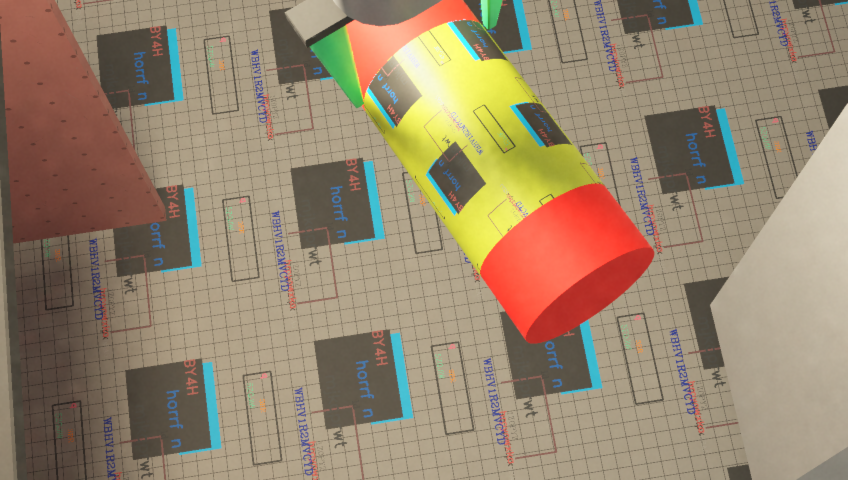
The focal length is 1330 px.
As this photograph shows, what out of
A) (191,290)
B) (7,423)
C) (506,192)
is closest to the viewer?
(506,192)

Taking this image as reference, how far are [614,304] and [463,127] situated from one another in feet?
3.80

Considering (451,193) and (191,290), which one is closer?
(451,193)

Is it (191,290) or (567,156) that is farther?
(191,290)

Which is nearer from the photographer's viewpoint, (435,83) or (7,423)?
(435,83)

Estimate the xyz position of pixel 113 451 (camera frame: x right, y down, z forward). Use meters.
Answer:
(-0.398, 0.271, 1.710)

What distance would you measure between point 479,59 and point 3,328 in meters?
0.49

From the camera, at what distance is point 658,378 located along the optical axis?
68.40 inches

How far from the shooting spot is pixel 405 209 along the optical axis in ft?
5.96

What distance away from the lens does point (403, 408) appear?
172.6cm

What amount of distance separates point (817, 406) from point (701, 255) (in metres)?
0.43

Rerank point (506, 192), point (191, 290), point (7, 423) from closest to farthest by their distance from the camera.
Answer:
point (506, 192), point (7, 423), point (191, 290)

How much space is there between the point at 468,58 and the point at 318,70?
4.099 ft

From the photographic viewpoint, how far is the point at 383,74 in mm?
669

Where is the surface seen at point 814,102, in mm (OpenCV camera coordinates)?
(547, -193, 1867)

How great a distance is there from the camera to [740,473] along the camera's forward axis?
169.5cm

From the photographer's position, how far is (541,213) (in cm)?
62.6

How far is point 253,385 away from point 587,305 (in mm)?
1130

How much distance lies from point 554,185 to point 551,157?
0.02 metres

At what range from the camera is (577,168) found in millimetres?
644

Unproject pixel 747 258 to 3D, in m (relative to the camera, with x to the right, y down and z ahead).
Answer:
(0.379, 0.022, 1.561)

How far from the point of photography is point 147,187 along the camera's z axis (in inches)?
66.91

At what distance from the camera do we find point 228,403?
1730 mm
